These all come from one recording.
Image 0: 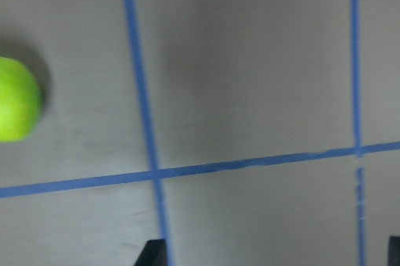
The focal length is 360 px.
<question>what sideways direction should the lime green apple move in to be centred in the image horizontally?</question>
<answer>right</answer>
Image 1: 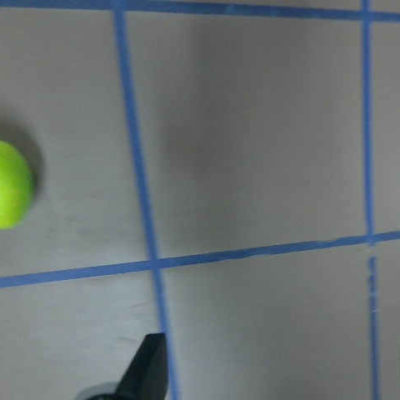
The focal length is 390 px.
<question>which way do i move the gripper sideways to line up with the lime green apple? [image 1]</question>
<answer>left</answer>
